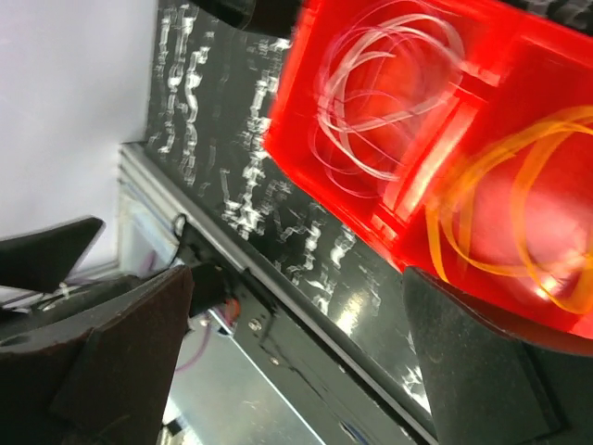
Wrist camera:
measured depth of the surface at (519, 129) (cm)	23.3
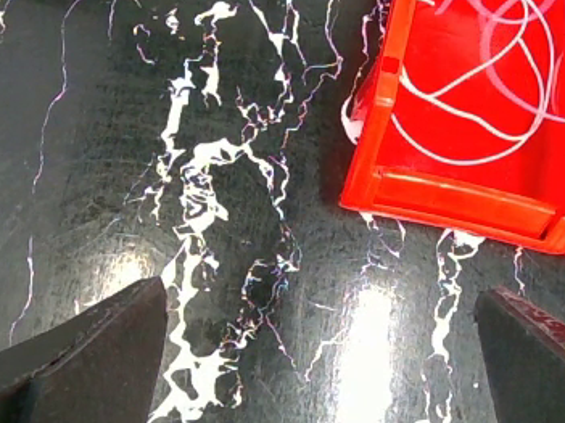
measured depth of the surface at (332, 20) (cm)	34.8
